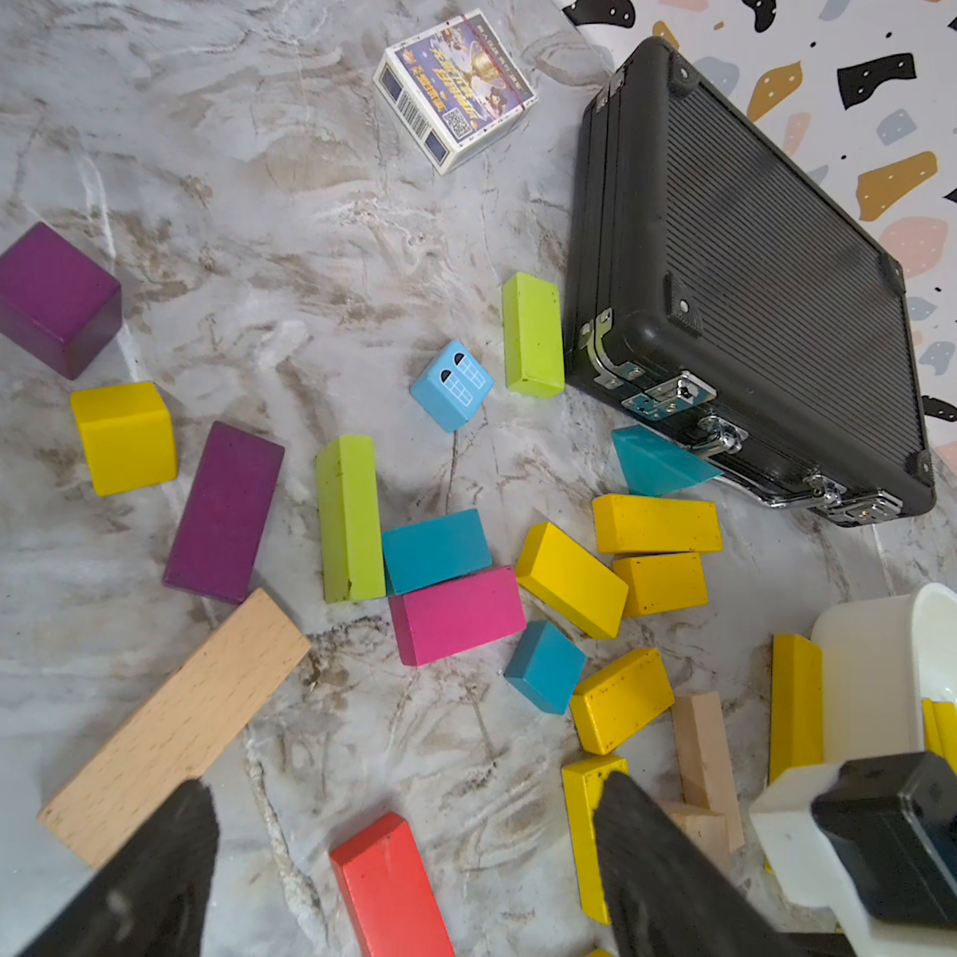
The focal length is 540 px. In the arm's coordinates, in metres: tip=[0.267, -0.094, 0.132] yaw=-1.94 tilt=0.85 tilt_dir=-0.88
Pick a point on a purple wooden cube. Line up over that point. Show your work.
Purple wooden cube: at (49, 297)
Where the gripper would land: (247, 721)
Offset right in the image ≈ -0.077 m
Offset up in the image ≈ 0.126 m
Image right, in the arm's axes = (cos(yaw), sin(yaw)) = (cos(-1.94), sin(-1.94)) = (-0.361, -0.933)
Image up, in the arm's axes = (-sin(yaw), cos(yaw)) = (0.933, -0.361)
Move = offset right * image right + offset up * image up = -0.077 * (-0.361, -0.933) + 0.126 * (0.933, -0.361) = (0.145, 0.026) m
Goal = tip + move = (0.267, -0.094) + (0.145, 0.026) = (0.412, -0.068) m
Length of the move = sqrt(0.145^2 + 0.026^2) = 0.147 m
Lined up to begin with (within 0.02 m)? 0.147 >= 0.02, so no
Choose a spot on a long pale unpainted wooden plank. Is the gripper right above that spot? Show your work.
Long pale unpainted wooden plank: at (182, 730)
Where the gripper would land: (247, 721)
Offset right in the image ≈ -0.024 m
Offset up in the image ≈ 0.000 m
Image right, in the arm's axes = (cos(yaw), sin(yaw)) = (cos(-1.94), sin(-1.94)) = (-0.361, -0.933)
Image up, in the arm's axes = (-sin(yaw), cos(yaw)) = (0.933, -0.361)
Move = offset right * image right + offset up * image up = -0.024 * (-0.361, -0.933) + 0.000 * (0.933, -0.361) = (0.009, 0.022) m
Goal = tip + move = (0.267, -0.094) + (0.009, 0.022) = (0.276, -0.072) m
Length of the move = sqrt(0.009^2 + 0.022^2) = 0.024 m
Lined up (within 0.02 m)? 0.024 >= 0.02, so no
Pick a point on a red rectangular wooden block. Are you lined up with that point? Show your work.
Red rectangular wooden block: at (388, 888)
Where the gripper would land: (247, 721)
Offset right in the image ≈ 0.051 m
Offset up in the image ≈ -0.055 m
Image right, in the arm's axes = (cos(yaw), sin(yaw)) = (cos(-1.94), sin(-1.94)) = (-0.361, -0.933)
Image up, in the arm's axes = (-sin(yaw), cos(yaw)) = (0.933, -0.361)
Move = offset right * image right + offset up * image up = 0.051 * (-0.361, -0.933) + (-0.055) * (0.933, -0.361) = (-0.070, -0.028) m
Goal = tip + move = (0.267, -0.094) + (-0.070, -0.028) = (0.197, -0.122) m
Length of the move = sqrt((-0.070)^2 + (-0.028)^2) = 0.075 m
Lined up (within 0.02 m)? 0.075 >= 0.02, so no
